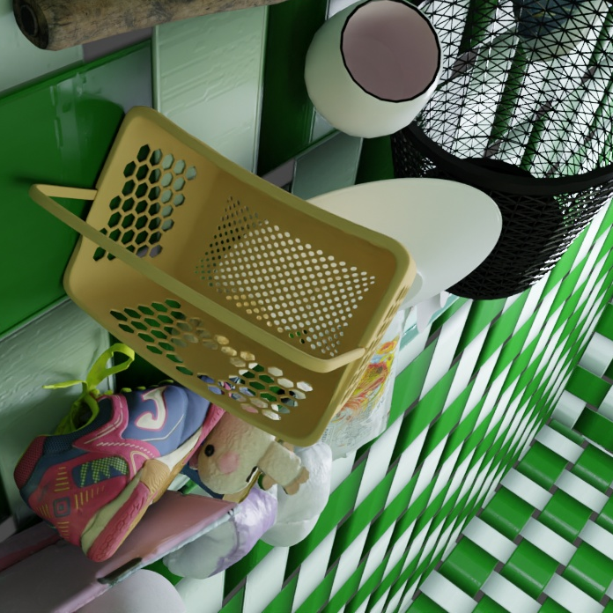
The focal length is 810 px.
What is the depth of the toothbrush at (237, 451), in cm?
80.9
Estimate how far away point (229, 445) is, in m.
0.716
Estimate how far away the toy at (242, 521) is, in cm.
86.0
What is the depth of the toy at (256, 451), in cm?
66.5
